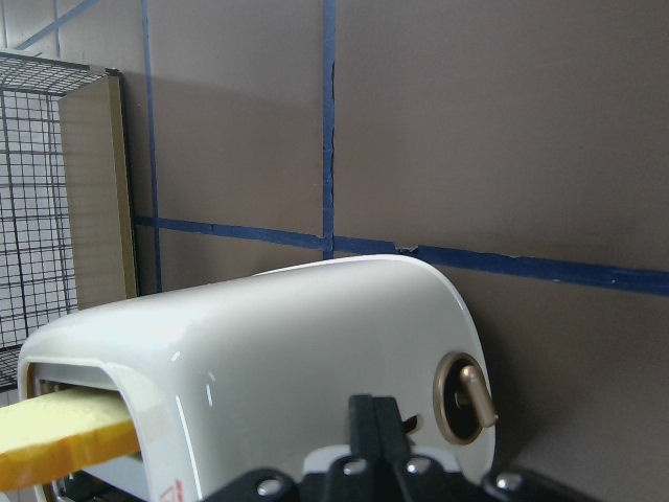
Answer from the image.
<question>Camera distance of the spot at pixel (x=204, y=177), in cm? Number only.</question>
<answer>41.9</answer>
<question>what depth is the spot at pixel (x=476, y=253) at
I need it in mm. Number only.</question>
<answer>251</answer>
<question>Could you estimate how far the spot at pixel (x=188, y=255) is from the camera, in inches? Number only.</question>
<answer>17.8</answer>
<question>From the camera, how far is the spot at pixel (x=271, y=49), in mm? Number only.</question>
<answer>342</answer>
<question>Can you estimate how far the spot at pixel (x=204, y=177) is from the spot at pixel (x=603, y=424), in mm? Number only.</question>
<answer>339</answer>
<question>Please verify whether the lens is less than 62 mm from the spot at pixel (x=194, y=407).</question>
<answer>no</answer>
